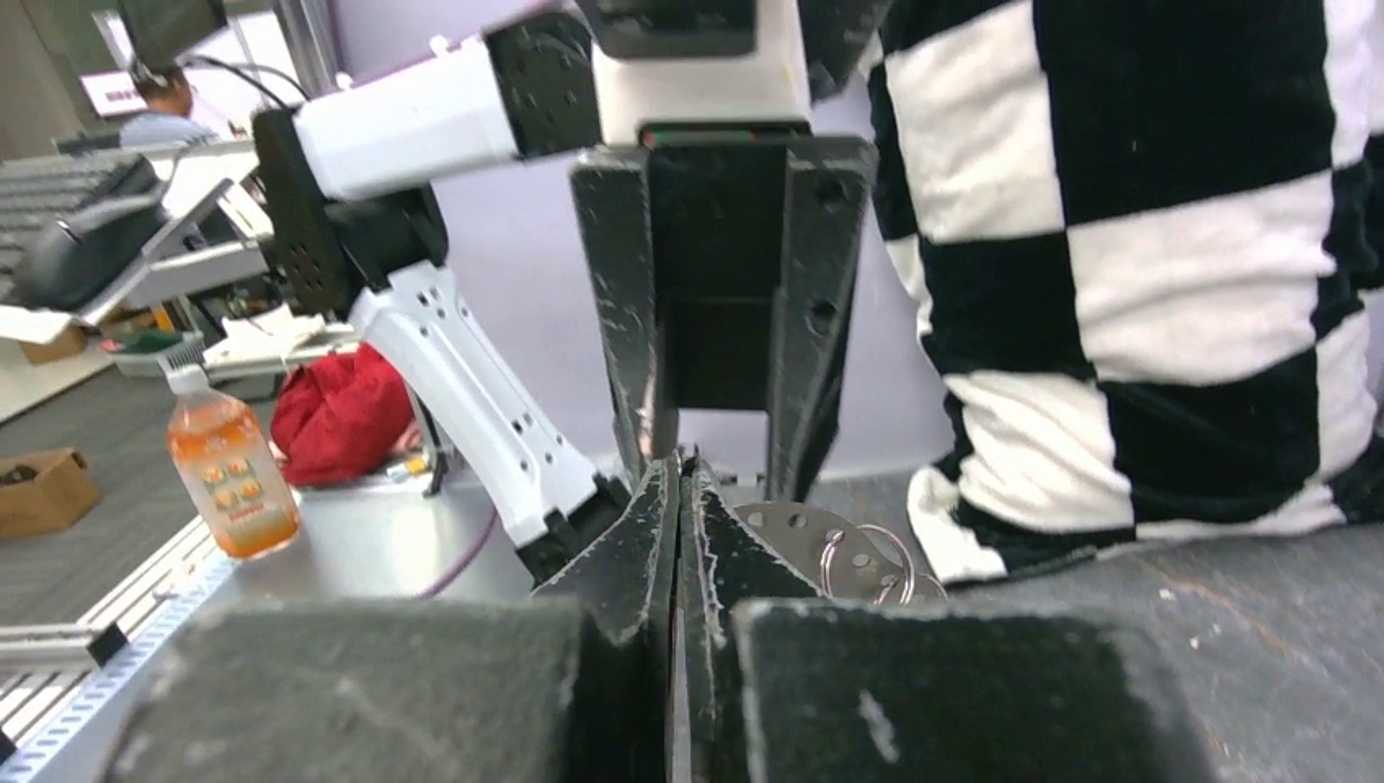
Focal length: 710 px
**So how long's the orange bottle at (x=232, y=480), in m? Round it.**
0.20m

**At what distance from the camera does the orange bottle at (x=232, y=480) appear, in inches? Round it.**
27in

